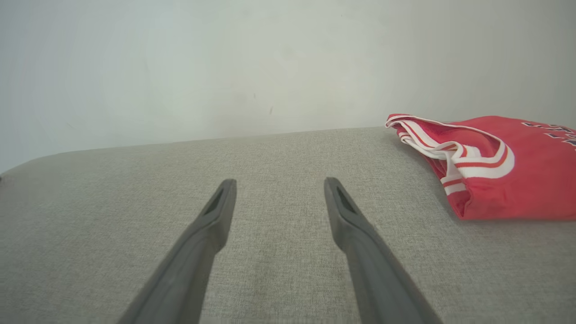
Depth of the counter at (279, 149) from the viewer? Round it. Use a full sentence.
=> The camera is separated from the counter at (279, 149) by 12 inches.
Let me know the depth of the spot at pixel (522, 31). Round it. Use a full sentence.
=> The camera sees the spot at pixel (522, 31) at a depth of 15 inches.
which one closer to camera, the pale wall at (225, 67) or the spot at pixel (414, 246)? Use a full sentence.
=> Out of the pale wall at (225, 67) and the spot at pixel (414, 246), closest to the camera is the spot at pixel (414, 246).
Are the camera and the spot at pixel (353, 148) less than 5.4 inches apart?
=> no
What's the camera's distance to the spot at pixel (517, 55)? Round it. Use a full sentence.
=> From the lens, the spot at pixel (517, 55) is about 16 inches away.
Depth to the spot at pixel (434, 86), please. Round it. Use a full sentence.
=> Along the camera's viewing axis, the spot at pixel (434, 86) is 18 inches out.
